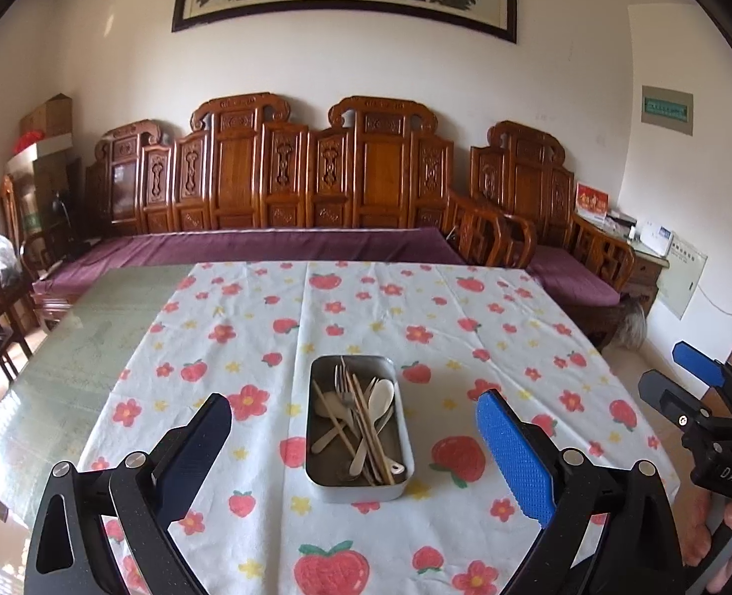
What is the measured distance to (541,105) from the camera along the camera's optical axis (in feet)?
4.17

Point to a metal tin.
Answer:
(317, 474)

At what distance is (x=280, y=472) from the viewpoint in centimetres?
33.0

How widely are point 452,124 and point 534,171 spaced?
523 millimetres

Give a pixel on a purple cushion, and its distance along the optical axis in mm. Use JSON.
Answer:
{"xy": [266, 244], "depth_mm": 1210}

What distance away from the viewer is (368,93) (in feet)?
4.10

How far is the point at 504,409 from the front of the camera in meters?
0.09

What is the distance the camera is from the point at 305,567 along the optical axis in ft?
0.75

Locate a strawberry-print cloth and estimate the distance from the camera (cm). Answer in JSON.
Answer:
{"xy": [455, 327], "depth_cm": 62.4}

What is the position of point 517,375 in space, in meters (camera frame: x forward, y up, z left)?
(0.509, -0.143, -0.284)

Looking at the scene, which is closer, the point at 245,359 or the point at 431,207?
the point at 245,359

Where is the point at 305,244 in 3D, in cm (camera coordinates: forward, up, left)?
(122.6, 21.9, 24.6)

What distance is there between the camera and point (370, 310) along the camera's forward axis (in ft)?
2.15

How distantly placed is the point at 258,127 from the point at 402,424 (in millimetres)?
1427

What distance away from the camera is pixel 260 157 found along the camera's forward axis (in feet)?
4.24

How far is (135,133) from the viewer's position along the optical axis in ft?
3.72

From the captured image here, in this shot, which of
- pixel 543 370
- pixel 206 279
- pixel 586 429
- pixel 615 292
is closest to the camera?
pixel 586 429

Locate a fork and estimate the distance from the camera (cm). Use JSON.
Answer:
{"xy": [343, 383], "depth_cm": 42.2}

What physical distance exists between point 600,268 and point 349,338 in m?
1.45

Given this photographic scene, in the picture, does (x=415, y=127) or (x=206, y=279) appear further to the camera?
(x=415, y=127)

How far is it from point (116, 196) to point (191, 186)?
54.5 cm
